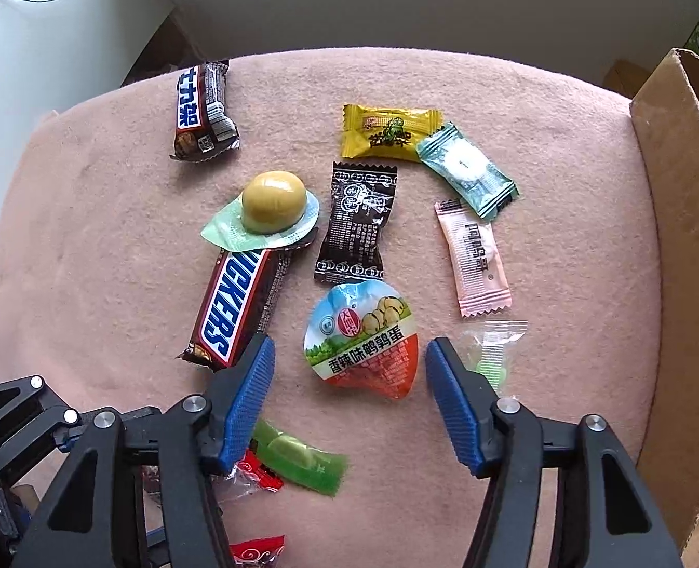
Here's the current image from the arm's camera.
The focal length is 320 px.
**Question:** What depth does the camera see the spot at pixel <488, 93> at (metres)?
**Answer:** Around 0.133 metres.

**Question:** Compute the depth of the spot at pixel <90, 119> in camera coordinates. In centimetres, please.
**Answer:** Around 19.2 centimetres.

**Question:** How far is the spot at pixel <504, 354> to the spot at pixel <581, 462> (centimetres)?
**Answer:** Around 6.4 centimetres.

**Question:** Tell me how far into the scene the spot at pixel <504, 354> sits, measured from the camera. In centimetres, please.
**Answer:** Around 11.7 centimetres.

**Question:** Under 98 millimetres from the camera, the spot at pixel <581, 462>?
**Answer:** Yes.

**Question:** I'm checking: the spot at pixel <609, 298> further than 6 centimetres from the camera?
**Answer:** Yes.

